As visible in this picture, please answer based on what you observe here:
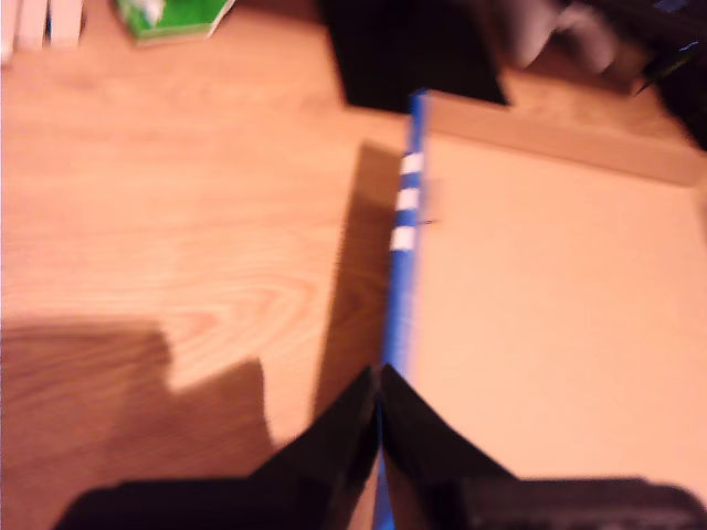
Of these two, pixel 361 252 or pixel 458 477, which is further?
pixel 361 252

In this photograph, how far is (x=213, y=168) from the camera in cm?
31.4

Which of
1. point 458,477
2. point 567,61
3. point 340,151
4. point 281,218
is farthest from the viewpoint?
point 567,61

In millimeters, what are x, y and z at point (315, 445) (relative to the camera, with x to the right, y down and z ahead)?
(-9, 31, 89)

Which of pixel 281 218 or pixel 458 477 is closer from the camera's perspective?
pixel 458 477

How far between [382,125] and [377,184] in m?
0.061

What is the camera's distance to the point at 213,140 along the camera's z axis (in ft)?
1.059

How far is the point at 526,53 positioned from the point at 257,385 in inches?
17.72

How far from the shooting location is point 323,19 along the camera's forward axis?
16.68 inches

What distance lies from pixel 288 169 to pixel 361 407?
0.849 ft

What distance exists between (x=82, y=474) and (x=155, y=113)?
211 mm

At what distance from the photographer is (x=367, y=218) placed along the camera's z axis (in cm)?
34.9

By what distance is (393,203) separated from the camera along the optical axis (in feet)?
1.197

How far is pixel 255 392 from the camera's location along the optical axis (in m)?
0.263

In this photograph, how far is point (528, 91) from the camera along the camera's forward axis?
1.685 ft

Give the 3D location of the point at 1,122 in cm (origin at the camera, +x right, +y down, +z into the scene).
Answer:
(-19.7, -8.3, 27.0)

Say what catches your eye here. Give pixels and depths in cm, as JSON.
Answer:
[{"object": "wooden table", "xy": [178, 221], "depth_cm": 28.7}]

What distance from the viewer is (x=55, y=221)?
25.9 centimetres
